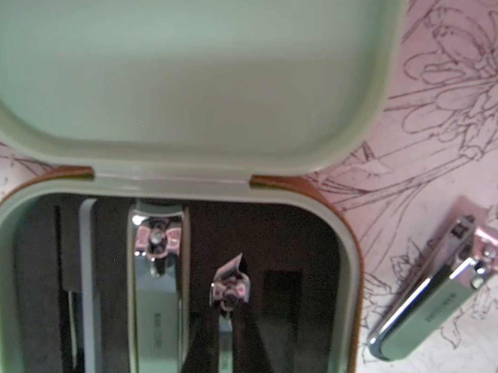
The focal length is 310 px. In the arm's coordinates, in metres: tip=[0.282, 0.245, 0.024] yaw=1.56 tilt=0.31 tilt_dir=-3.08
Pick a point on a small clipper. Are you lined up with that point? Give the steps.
Small clipper: pixel (228, 286)
Spot straight below the gripper: (228, 317)
Offset right in the picture ≈ 0.000 m
Offset up in the picture ≈ 0.010 m
Picture right, in the arm's axes = (cos(yaw), sin(yaw)) = (cos(1.56), sin(1.56)) = (0.011, 1.000)
Picture up, in the arm's axes = (-sin(yaw), cos(yaw)) = (-1.000, 0.011)
Move = offset right × picture right + offset up × picture up = 0.000 × (0.011, 1.000) + 0.010 × (-1.000, 0.011) = (-0.010, 0.000) m
Goal = tip + move = (0.282, 0.245) + (-0.010, 0.000) = (0.272, 0.245) m
Distance to move = √((-0.010)² + 0.000²) = 0.010 m
Lined up (within 0.02 m)? 0.010 < 0.02, so yes
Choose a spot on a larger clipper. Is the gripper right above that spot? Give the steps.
Larger clipper: pixel (156, 307)
Spot straight below the gripper: (228, 317)
Offset right in the picture ≈ -0.021 m
Offset up in the picture ≈ 0.005 m
Picture right, in the arm's axes = (cos(yaw), sin(yaw)) = (cos(1.56), sin(1.56)) = (0.011, 1.000)
Picture up, in the arm's axes = (-sin(yaw), cos(yaw)) = (-1.000, 0.011)
Move = offset right × picture right + offset up × picture up = -0.021 × (0.011, 1.000) + 0.005 × (-1.000, 0.011) = (-0.005, -0.021) m
Goal = tip + move = (0.282, 0.245) + (-0.005, -0.021) = (0.277, 0.224) m
Distance to move = √((-0.005)² + (-0.021)²) = 0.022 m
Lined up (within 0.02 m)? 0.022 ≥ 0.02, so no
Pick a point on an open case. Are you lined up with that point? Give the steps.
Open case: pixel (349, 258)
Spot straight below the gripper: (228, 317)
Offset right in the picture ≈ 0.035 m
Offset up in the picture ≈ 0.021 m
Picture right, in the arm's axes = (cos(yaw), sin(yaw)) = (cos(1.56), sin(1.56)) = (0.011, 1.000)
Picture up, in the arm's axes = (-sin(yaw), cos(yaw)) = (-1.000, 0.011)
Move = offset right × picture right + offset up × picture up = 0.035 × (0.011, 1.000) + 0.021 × (-1.000, 0.011) = (-0.021, 0.035) m
Goal = tip + move = (0.282, 0.245) + (-0.021, 0.035) = (0.261, 0.280) m
Distance to move = √((-0.021)² + 0.035²) = 0.041 m
Lined up (within 0.02 m)? 0.041 ≥ 0.02, so no
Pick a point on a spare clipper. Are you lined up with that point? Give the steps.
Spare clipper: pixel (433, 291)
Spot straight below the gripper: (228, 317)
Offset right in the picture ≈ 0.066 m
Offset up in the picture ≈ 0.006 m
Picture right, in the arm's axes = (cos(yaw), sin(yaw)) = (cos(1.56), sin(1.56)) = (0.011, 1.000)
Picture up, in the arm's axes = (-sin(yaw), cos(yaw)) = (-1.000, 0.011)
Move = offset right × picture right + offset up × picture up = 0.066 × (0.011, 1.000) + 0.006 × (-1.000, 0.011) = (-0.005, 0.066) m
Goal = tip + move = (0.282, 0.245) + (-0.005, 0.066) = (0.277, 0.311) m
Distance to move = √((-0.005)² + 0.066²) = 0.066 m
Lined up (within 0.02 m)? 0.066 ≥ 0.02, so no
